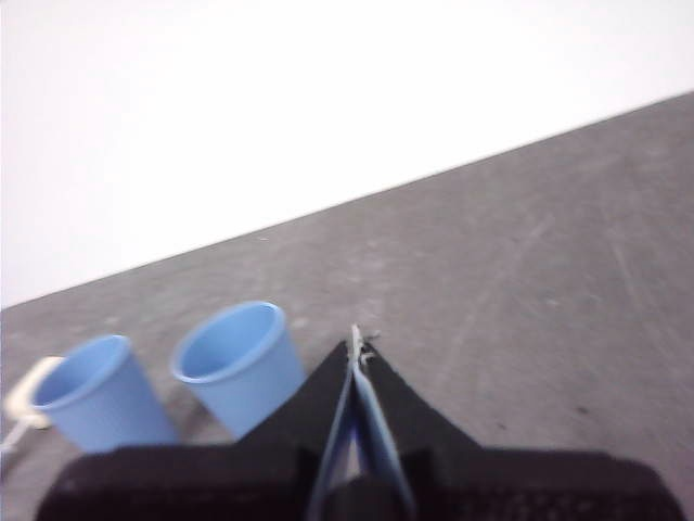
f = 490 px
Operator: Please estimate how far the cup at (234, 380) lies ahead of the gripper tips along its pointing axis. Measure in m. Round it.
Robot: 0.15
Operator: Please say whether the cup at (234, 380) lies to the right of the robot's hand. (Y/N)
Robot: N
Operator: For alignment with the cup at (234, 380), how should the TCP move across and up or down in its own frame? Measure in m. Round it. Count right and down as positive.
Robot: (-0.08, 0.11)
